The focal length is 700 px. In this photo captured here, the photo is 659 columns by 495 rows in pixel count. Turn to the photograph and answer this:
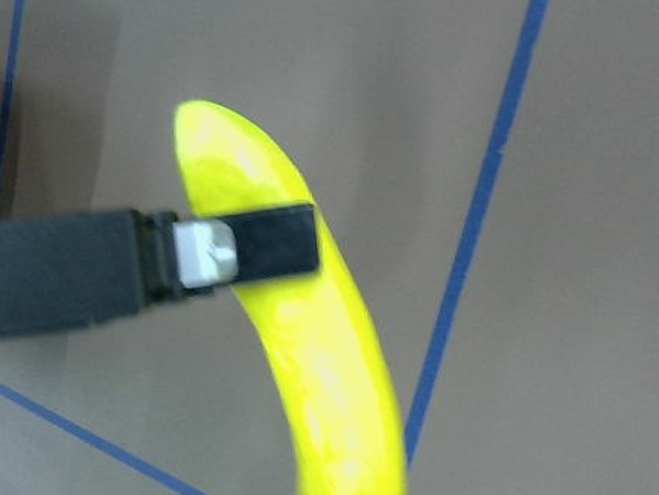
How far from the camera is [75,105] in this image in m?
0.534

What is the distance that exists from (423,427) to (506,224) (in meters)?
0.135

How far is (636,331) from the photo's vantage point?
37.9 cm

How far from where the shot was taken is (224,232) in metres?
0.191

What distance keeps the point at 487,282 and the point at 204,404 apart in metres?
0.225

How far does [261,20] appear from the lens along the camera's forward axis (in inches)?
18.11

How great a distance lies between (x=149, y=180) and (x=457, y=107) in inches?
9.07

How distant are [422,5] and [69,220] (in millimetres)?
300

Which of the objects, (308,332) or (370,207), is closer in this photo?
(308,332)

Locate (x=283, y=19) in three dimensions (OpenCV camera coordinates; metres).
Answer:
(-0.029, -0.147, 0.453)

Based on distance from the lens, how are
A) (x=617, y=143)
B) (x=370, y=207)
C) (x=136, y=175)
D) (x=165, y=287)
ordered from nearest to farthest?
(x=165, y=287), (x=617, y=143), (x=370, y=207), (x=136, y=175)

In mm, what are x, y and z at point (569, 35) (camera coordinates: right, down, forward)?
(128, -113, 382)

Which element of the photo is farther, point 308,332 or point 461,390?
point 461,390

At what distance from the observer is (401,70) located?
1.387 feet

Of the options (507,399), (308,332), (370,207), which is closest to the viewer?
(308,332)

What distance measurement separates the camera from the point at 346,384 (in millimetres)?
226

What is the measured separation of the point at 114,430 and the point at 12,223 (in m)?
0.413

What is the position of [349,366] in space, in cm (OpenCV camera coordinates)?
(0.6, 3.8, 22.6)

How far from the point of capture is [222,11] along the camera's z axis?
472mm

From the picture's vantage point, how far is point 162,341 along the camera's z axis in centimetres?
51.7

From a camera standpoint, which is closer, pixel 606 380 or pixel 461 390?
pixel 606 380

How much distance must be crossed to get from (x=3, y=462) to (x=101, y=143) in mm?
301

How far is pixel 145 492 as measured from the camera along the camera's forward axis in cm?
53.5
